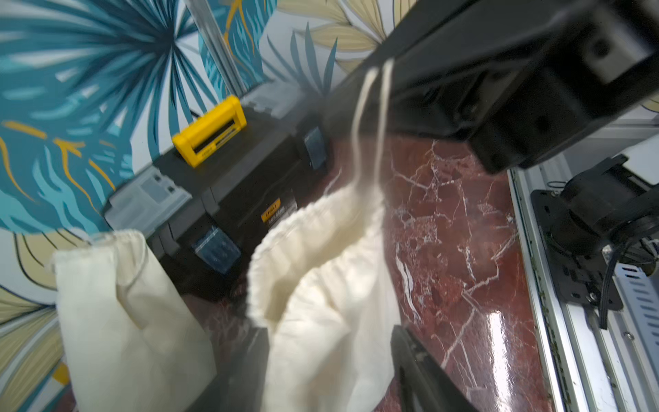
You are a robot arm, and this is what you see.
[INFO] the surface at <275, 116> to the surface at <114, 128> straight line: 0.309 m.
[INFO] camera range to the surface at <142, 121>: 0.481 m.
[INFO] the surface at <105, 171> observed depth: 0.429 m.
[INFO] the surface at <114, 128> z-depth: 0.437 m.
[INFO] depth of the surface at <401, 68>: 0.089 m.
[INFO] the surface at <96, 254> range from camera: 0.215 m.
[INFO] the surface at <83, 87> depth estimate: 0.391 m.
